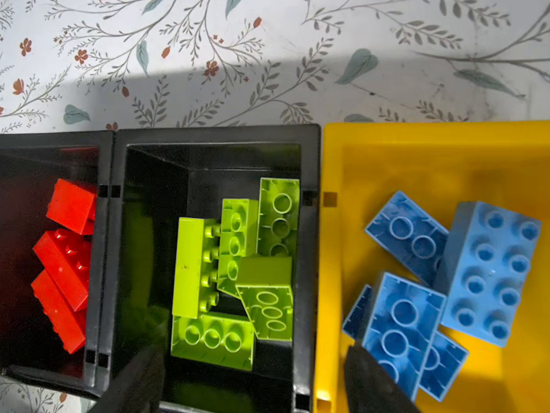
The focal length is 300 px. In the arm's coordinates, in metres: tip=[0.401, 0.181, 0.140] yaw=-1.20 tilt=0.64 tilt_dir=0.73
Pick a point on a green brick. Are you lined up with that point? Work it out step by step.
Green brick: at (215, 338)
Going straight down, the gripper lands at: (285, 321)
Gap right in the image ≈ -0.064 m
Gap up in the image ≈ -0.032 m
Image right, in the arm's axes = (cos(yaw), sin(yaw)) = (cos(-1.20), sin(-1.20)) = (0.362, -0.932)
Image up, in the arm's axes = (-sin(yaw), cos(yaw)) = (0.932, 0.362)
Move = gap right × image right + gap up × image up = -0.064 × (0.362, -0.932) + (-0.032) × (0.932, 0.362) = (-0.053, 0.048) m
Goal = tip + move = (0.401, 0.181) + (-0.053, 0.048) = (0.348, 0.229) m
Distance to move = √((-0.053)² + 0.048²) = 0.072 m
Lined up (within 0.02 m)? 0.072 ≥ 0.02, so no
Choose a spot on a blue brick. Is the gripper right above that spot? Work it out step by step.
Blue brick: at (491, 245)
Going straight down, the gripper lands at: (285, 321)
Gap right in the image ≈ 0.101 m
Gap up in the image ≈ 0.035 m
Image right, in the arm's axes = (cos(yaw), sin(yaw)) = (cos(-1.20), sin(-1.20)) = (0.362, -0.932)
Image up, in the arm's axes = (-sin(yaw), cos(yaw)) = (0.932, 0.362)
Move = gap right × image right + gap up × image up = 0.101 × (0.362, -0.932) + 0.035 × (0.932, 0.362) = (0.069, -0.081) m
Goal = tip + move = (0.401, 0.181) + (0.069, -0.081) = (0.470, 0.100) m
Distance to move = √(0.069² + (-0.081)²) = 0.106 m
Lined up (within 0.02 m)? 0.106 ≥ 0.02, so no
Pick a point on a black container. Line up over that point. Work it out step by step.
Black container: at (3, 336)
Going straight down, the gripper lands at: (285, 321)
Gap right in the image ≈ -0.214 m
Gap up in the image ≈ -0.032 m
Image right, in the arm's axes = (cos(yaw), sin(yaw)) = (cos(-1.20), sin(-1.20)) = (0.362, -0.932)
Image up, in the arm's axes = (-sin(yaw), cos(yaw)) = (0.932, 0.362)
Move = gap right × image right + gap up × image up = -0.214 × (0.362, -0.932) + (-0.032) × (0.932, 0.362) = (-0.107, 0.188) m
Goal = tip + move = (0.401, 0.181) + (-0.107, 0.188) = (0.294, 0.369) m
Distance to move = √((-0.107)² + 0.188²) = 0.216 m
Lined up to begin with (within 0.02 m)? 0.216 ≥ 0.02, so no
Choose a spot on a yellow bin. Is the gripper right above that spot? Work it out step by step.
Yellow bin: at (547, 399)
Going straight down, the gripper lands at: (285, 321)
Gap right in the image ≈ 0.124 m
Gap up in the image ≈ -0.035 m
Image right, in the arm's axes = (cos(yaw), sin(yaw)) = (cos(-1.20), sin(-1.20)) = (0.362, -0.932)
Image up, in the arm's axes = (-sin(yaw), cos(yaw)) = (0.932, 0.362)
Move = gap right × image right + gap up × image up = 0.124 × (0.362, -0.932) + (-0.035) × (0.932, 0.362) = (0.012, -0.128) m
Goal = tip + move = (0.401, 0.181) + (0.012, -0.128) = (0.413, 0.053) m
Distance to move = √(0.012² + (-0.128)²) = 0.129 m
Lined up (within 0.02 m)? 0.129 ≥ 0.02, so no
